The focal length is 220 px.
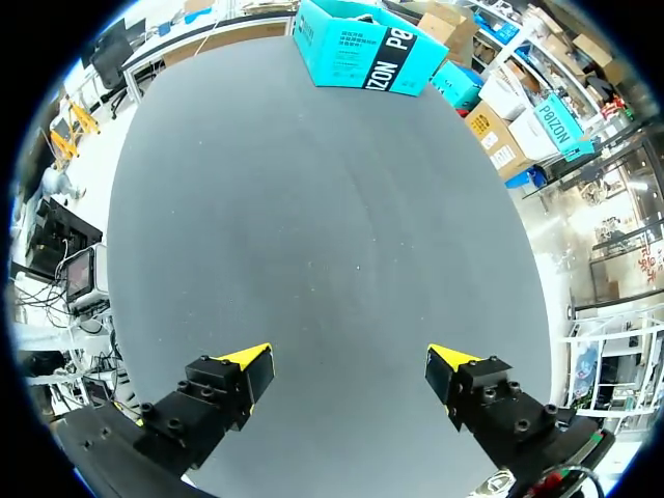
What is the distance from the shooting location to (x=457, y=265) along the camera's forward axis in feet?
0.871

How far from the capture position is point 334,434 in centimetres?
18.2

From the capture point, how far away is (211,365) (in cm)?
6.3

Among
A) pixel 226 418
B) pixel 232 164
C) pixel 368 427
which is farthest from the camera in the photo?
pixel 232 164

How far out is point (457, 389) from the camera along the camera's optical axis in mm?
66

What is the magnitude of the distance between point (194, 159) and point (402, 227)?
28.4 centimetres

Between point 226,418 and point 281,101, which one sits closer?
point 226,418

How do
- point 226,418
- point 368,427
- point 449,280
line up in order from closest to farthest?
1. point 226,418
2. point 368,427
3. point 449,280

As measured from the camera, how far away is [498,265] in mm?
291

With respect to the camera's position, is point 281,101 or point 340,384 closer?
point 340,384

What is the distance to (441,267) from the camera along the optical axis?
0.845 feet

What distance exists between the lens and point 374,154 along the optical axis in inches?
10.72

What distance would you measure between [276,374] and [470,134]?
1.839ft

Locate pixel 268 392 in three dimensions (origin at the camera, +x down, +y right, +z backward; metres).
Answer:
(0.127, -0.077, -0.179)

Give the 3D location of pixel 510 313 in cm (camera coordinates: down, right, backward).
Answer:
(8.2, 27.3, -28.0)

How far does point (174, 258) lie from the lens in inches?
7.15

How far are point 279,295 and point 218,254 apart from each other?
0.255ft

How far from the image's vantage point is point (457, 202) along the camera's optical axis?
0.961 feet

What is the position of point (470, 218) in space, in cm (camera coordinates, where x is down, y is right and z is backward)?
(-7.1, 19.2, -29.4)

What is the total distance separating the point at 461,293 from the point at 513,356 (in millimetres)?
176

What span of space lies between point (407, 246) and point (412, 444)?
25.5cm

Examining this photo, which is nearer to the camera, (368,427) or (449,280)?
(368,427)

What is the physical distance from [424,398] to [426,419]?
3.3cm
